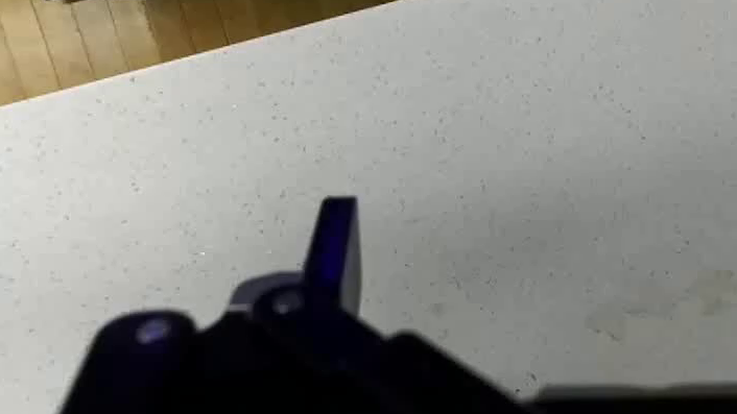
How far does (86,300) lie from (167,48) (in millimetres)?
855

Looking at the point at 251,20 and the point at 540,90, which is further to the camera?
the point at 251,20

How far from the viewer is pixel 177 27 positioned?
1314 millimetres

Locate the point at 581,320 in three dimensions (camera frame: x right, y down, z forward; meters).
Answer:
(0.172, 0.091, 0.614)

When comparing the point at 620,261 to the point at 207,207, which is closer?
the point at 207,207

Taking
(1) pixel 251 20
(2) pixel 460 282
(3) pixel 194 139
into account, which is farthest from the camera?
(1) pixel 251 20

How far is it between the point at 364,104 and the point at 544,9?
154mm

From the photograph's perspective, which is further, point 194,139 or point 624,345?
point 624,345

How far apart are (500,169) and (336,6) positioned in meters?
0.841

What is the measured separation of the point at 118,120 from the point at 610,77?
36.1cm

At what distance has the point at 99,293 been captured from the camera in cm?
54.7

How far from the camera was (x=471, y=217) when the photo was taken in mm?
582

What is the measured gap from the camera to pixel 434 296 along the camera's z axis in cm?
59.0

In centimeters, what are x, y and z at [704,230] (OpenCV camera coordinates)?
(27.6, 2.0, 61.6)

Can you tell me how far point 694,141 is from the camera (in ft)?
1.968

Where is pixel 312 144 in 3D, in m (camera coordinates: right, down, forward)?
(-0.040, -0.045, 0.550)

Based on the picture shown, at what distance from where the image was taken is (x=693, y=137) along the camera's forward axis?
1.965 feet

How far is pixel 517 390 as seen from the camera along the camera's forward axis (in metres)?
0.617

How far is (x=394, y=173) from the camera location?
565mm

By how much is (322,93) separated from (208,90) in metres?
0.078

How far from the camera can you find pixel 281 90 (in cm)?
53.8

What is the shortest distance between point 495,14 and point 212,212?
25.0 centimetres

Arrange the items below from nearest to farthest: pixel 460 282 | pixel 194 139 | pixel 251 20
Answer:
pixel 194 139 < pixel 460 282 < pixel 251 20
